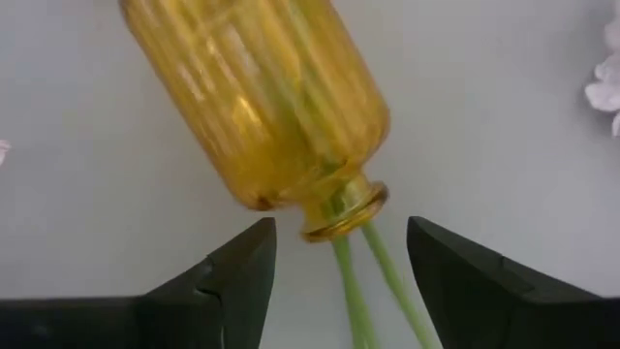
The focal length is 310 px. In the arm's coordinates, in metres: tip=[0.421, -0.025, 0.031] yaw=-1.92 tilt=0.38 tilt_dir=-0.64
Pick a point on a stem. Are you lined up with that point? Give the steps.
Stem: pixel (380, 251)
Going straight down, the gripper lands at: (342, 229)
Error right in the picture: about 0.025 m
Error up in the picture: about -0.016 m
Picture right, in the arm's axes = (cos(yaw), sin(yaw)) = (cos(-1.92), sin(-1.92)) = (-0.342, -0.940)
Picture up, in the arm's axes = (-sin(yaw), cos(yaw)) = (0.940, -0.342)
Move = error right * picture right + error up * picture up = 0.025 * (-0.342, -0.940) + (-0.016) * (0.940, -0.342) = (-0.024, -0.018) m
Target = tip + move = (0.421, -0.025) + (-0.024, -0.018) = (0.397, -0.043) m
Length of the move = sqrt((-0.024)^2 + (-0.018)^2) = 0.030 m
Lined up (within 0.02 m)? 0.030 >= 0.02, so no
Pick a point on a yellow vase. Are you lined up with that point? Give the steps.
Yellow vase: pixel (257, 61)
Going straight down, the gripper lands at: (342, 229)
Error right in the picture: about -0.029 m
Error up in the picture: about 0.054 m
Picture right, in the arm's axes = (cos(yaw), sin(yaw)) = (cos(-1.92), sin(-1.92)) = (-0.342, -0.940)
Picture up, in the arm's axes = (-sin(yaw), cos(yaw)) = (0.940, -0.342)
Move = error right * picture right + error up * picture up = -0.029 * (-0.342, -0.940) + 0.054 * (0.940, -0.342) = (0.061, 0.009) m
Target = tip + move = (0.421, -0.025) + (0.061, 0.009) = (0.482, -0.016) m
Length of the move = sqrt(0.061^2 + 0.009^2) = 0.062 m
Lined up (within 0.02 m)? 0.062 >= 0.02, so no
